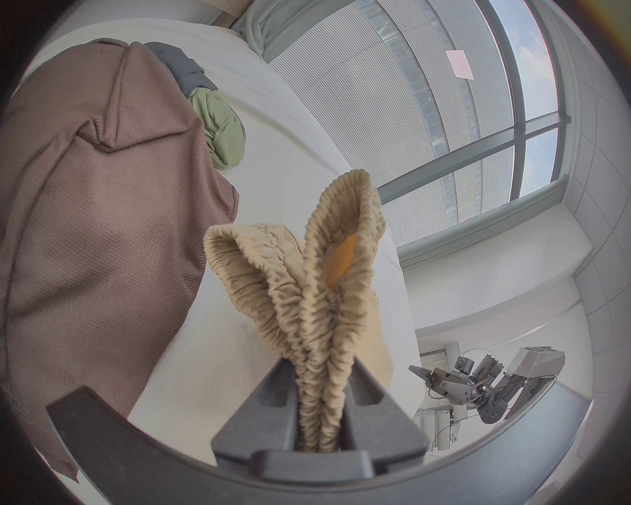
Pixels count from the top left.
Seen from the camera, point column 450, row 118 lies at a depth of 33 inches.
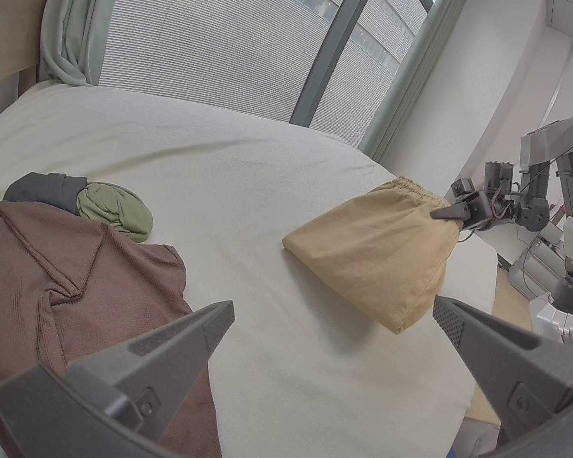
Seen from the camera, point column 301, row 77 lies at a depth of 51 inches.
